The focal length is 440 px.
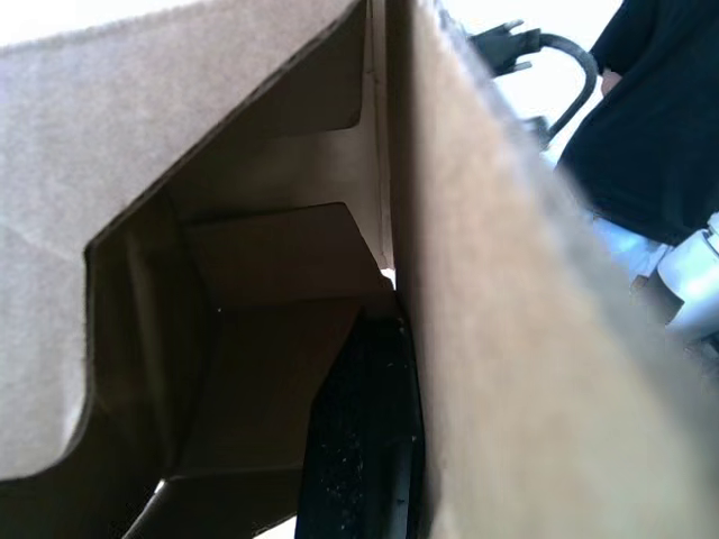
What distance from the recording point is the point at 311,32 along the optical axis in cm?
4.4

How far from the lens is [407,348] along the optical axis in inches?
2.91

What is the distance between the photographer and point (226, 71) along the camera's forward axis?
4.5 cm

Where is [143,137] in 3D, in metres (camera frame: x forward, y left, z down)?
(0.047, 0.023, -0.014)

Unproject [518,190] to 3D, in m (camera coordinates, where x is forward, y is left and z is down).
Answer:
(0.038, -0.014, -0.007)

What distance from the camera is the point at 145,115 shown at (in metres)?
0.05

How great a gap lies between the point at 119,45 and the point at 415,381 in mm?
57

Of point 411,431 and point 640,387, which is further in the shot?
point 411,431

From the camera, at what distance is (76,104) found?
4.6 centimetres

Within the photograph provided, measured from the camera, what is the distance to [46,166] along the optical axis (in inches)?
1.86

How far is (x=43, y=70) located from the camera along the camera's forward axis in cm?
4.5

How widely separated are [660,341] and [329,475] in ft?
0.15

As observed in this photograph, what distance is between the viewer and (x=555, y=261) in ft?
0.12

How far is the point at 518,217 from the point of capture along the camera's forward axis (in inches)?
1.53

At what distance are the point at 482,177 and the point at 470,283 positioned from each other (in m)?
0.01

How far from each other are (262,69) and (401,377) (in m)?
0.05

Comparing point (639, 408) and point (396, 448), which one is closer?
point (639, 408)

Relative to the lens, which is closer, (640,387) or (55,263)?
(640,387)

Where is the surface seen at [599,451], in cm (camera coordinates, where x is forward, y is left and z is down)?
(3.2, -1.8, 1.4)

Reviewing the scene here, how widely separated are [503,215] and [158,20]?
0.127 feet
